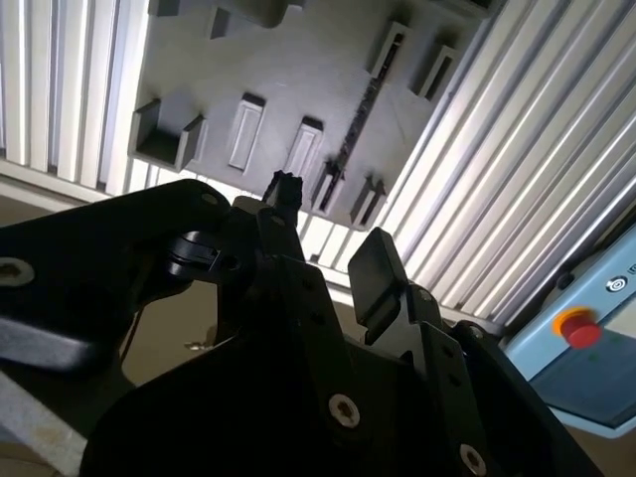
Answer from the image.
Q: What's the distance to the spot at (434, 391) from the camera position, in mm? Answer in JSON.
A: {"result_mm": 77}
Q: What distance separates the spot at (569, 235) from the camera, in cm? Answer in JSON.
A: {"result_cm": 35.6}
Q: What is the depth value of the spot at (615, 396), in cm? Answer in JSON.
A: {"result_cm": 42.2}
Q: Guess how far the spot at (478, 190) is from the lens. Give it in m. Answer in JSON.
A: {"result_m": 0.335}
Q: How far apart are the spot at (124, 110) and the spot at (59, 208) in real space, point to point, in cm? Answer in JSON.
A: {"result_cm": 11.7}
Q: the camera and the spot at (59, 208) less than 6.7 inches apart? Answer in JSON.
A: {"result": false}
